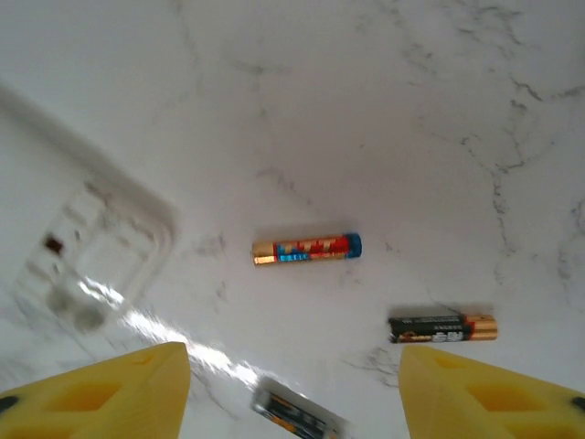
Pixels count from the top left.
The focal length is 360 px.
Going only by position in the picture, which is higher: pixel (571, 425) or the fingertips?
the fingertips
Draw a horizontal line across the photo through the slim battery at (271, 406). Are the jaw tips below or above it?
above
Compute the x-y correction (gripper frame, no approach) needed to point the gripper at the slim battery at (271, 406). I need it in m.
left by 0.010 and down by 0.060
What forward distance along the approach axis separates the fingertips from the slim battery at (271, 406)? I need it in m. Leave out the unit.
0.033
